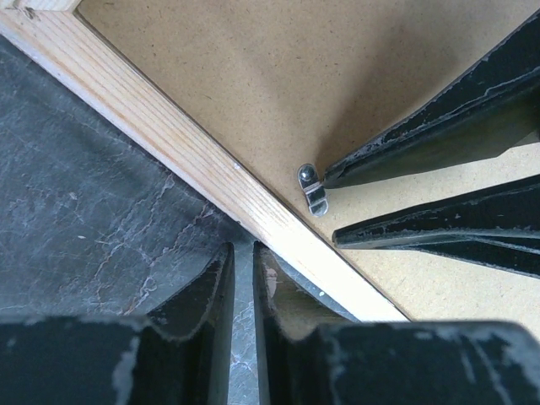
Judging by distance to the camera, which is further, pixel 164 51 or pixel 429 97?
pixel 429 97

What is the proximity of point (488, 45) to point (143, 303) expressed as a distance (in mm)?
173

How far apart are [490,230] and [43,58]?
11.9 cm

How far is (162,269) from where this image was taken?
14.3cm

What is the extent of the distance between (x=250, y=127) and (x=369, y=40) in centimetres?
5.2

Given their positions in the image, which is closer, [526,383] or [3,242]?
[526,383]

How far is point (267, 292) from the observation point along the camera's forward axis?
0.09 metres

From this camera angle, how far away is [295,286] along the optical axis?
9.6 cm

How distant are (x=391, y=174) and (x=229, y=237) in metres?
0.07

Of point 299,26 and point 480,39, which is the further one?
point 480,39

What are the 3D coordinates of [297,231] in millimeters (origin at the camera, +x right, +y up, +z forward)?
(10, -11, 141)

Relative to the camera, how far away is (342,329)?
3.3 cm

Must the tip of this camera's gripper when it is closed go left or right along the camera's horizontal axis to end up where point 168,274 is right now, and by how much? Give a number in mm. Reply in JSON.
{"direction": "left", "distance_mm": 30}

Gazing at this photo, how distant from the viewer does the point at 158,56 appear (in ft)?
0.34

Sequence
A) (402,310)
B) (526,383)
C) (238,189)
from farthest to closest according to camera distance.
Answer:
1. (402,310)
2. (238,189)
3. (526,383)

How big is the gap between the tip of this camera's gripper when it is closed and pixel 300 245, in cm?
2.4

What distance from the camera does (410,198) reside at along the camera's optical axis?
0.17 meters

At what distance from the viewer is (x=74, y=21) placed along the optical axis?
0.09 metres

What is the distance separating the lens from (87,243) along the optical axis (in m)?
0.13

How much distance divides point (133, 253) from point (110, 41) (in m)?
0.07

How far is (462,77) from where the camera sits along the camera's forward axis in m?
0.10

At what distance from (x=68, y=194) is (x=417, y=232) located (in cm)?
11.1

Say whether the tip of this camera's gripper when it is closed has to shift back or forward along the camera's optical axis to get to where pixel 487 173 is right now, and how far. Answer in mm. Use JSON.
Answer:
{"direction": "forward", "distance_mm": 29}

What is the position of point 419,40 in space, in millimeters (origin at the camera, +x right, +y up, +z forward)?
(54, 59, 136)

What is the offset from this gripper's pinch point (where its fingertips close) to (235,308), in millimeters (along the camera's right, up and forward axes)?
(-4, -29, 15)

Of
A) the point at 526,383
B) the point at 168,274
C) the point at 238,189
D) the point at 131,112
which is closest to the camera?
the point at 526,383

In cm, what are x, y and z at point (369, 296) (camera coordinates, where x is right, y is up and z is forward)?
(4.7, -4.4, 17.5)
